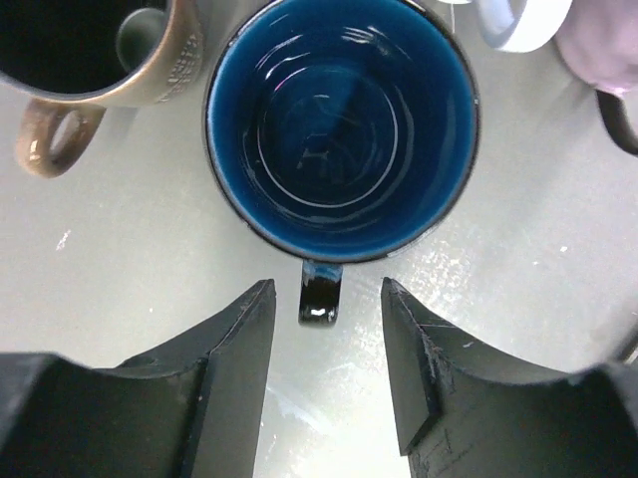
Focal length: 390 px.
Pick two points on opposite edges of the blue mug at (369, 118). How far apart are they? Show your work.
True span ≈ 8.6 cm
Opposite edges: (230, 203), (465, 61)
Span in pixels = √((465 - 230)² + (203 - 61)²) = 275 px
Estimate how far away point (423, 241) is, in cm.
22.2
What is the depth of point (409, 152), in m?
0.161
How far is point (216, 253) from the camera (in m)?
0.216
